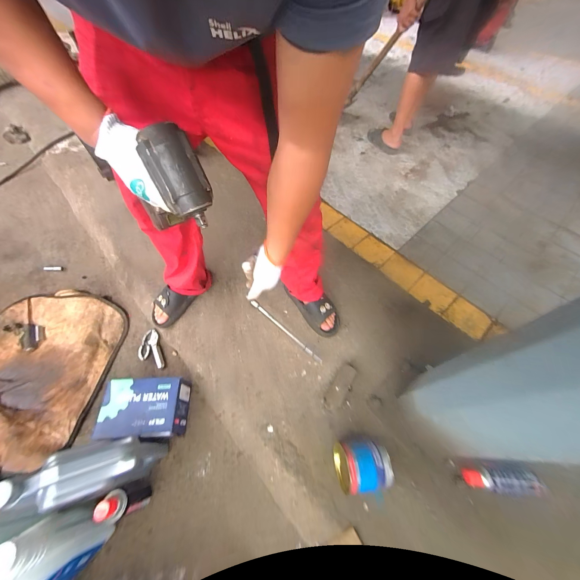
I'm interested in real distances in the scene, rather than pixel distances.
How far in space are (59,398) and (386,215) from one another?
1.51 metres

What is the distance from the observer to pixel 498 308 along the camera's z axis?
39.36 inches

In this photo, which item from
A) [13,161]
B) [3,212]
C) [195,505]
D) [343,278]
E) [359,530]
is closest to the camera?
[359,530]

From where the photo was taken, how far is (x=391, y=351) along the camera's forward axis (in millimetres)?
905

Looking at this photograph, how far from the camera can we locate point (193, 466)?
0.75 meters

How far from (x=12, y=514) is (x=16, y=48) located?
0.86 metres

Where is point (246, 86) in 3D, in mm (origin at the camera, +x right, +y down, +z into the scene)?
(-72, -342, 426)

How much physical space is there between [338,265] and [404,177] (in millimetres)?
787

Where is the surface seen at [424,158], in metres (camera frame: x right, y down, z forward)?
(0.842, -0.823, 1.584)

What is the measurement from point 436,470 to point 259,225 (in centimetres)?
108.0

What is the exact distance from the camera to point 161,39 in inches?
8.83

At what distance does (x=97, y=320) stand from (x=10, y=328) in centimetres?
31.8

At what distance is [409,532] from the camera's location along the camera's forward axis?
64.1 cm

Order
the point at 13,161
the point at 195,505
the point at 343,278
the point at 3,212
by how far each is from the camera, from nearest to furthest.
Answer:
1. the point at 195,505
2. the point at 343,278
3. the point at 3,212
4. the point at 13,161

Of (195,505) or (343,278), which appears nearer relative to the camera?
(195,505)

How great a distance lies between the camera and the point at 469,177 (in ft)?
4.81

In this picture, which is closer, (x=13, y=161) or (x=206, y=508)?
(x=206, y=508)

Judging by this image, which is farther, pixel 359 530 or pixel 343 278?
pixel 343 278

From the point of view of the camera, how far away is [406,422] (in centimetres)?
76.9

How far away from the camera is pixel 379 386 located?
83.0 cm

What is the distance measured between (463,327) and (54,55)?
3.949 ft

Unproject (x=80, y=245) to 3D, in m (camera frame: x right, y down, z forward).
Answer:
(-0.968, -0.204, 1.169)

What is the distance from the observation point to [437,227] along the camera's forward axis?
1.23 meters
